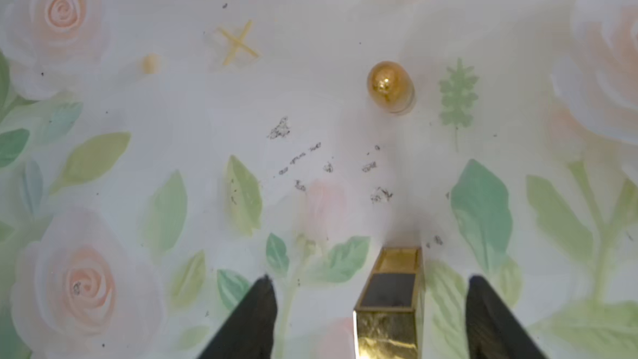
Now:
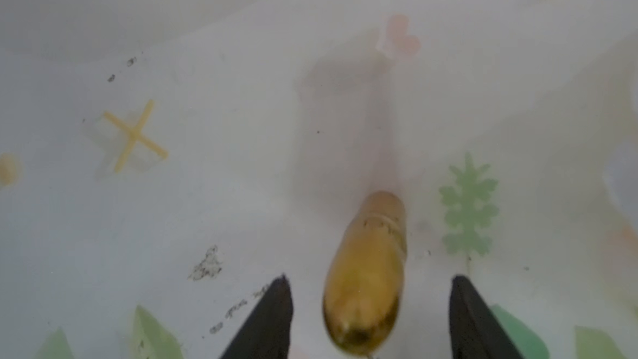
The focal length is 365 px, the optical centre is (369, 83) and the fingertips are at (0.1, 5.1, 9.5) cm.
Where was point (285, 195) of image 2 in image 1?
[335, 84]
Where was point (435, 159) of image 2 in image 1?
[437, 62]
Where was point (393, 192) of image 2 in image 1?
[408, 83]
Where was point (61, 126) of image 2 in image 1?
[188, 36]
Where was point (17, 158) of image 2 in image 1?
[158, 56]
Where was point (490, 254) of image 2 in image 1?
[471, 125]
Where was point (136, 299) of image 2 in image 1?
[230, 151]
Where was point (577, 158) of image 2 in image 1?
[532, 64]
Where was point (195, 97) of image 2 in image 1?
[279, 19]
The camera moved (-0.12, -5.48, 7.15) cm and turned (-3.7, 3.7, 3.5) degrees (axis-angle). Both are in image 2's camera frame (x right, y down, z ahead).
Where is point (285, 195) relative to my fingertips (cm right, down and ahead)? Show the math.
In image 1: (335, 84)
Lens distortion: small
With the camera's turn undone = (335, 84) rotated by (3.7, -3.7, -3.5) degrees = (310, 63)
Shift in y = 63 - 195 = -132 px
Pixels from centre = 63 - 83 = -20 px
Depth = (focal length * move down - pixels from centre * move ahead) / shift = (365 * (-5.48) - (-20) * 7.15) / (-132) = (-2000.2 - (-143)) / (-132) = -1857.2 / (-132) = 14.1 cm
Right of the camera ~ -3.3 cm
Down from the camera ~ 4.0 cm
Offset = (right, down, depth) - fingertips = (-3.3, 4.0, 14.1) - (0.1, 5.1, 9.5) = (-3.4, -1.1, 4.6) cm
Would closing now pinch that exact spot? no
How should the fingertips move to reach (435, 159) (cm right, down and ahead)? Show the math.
In image 1: (437, 62)
Lens distortion: small
With the camera's turn undone = (437, 62) rotated by (3.7, -3.7, -3.5) degrees = (411, 35)
Shift in y = 35 - 159 = -124 px
Pixels from centre = 35 - 83 = -48 px
Depth = (focal length * move down - pixels from centre * move ahead) / shift = (365 * (-5.48) - (-48) * 7.15) / (-124) = (-2000.2 - (-343.2)) / (-124) = -1657 / (-124) = 13.4 cm
Right of the camera ~ 2.4 cm
Down from the camera ~ 2.6 cm
Offset = (right, down, depth) - fingertips = (2.4, 2.6, 13.4) - (0.1, 5.1, 9.5) = (2.3, -2.5, 3.9) cm
Would closing now pinch that exact spot? no
